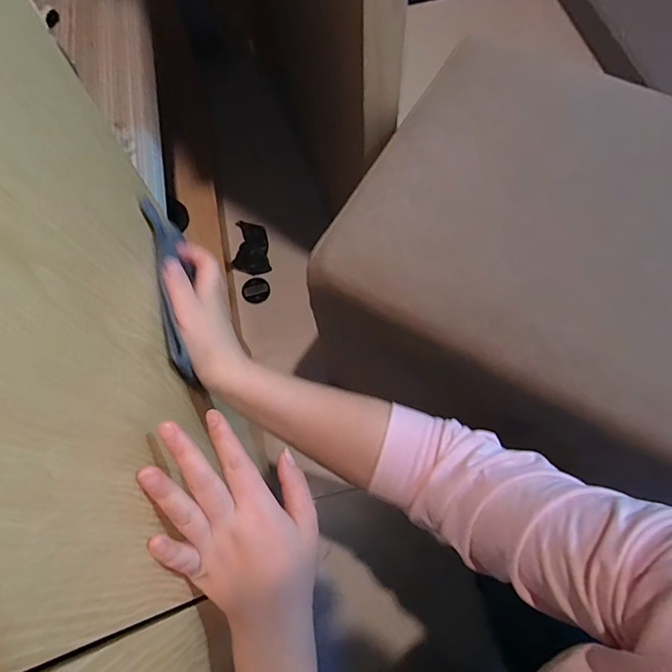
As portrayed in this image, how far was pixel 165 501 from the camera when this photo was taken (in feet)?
0.979

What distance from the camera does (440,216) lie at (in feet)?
1.726

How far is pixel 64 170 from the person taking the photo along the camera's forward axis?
0.290 meters

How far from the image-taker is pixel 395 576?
950 millimetres

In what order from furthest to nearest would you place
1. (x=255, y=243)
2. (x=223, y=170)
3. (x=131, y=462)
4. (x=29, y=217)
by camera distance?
(x=223, y=170) > (x=255, y=243) > (x=131, y=462) > (x=29, y=217)

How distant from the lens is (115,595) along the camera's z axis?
0.780 ft

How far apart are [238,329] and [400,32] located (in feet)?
1.997

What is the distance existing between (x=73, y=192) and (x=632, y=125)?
66.4 cm

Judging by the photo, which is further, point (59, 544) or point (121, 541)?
point (121, 541)

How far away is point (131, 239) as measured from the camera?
0.379 m

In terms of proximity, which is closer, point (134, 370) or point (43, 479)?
point (43, 479)

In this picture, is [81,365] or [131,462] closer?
[81,365]

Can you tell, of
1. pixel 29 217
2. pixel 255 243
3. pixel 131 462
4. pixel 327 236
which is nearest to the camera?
pixel 29 217

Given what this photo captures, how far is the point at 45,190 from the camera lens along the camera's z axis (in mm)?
259

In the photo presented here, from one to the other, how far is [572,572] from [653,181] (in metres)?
0.560

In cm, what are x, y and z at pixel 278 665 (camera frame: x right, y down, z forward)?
(-3.9, 22.4, 31.8)

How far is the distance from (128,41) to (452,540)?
2.322ft

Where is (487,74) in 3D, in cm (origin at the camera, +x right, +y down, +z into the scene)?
(17.8, -30.7, 54.9)

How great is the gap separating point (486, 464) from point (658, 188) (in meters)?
0.506

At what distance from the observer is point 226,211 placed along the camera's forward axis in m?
1.072

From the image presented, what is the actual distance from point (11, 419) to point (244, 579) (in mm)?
198

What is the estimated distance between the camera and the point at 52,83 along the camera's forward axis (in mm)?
299

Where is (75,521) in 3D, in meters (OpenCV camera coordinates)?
(-0.121, 0.086, 0.216)
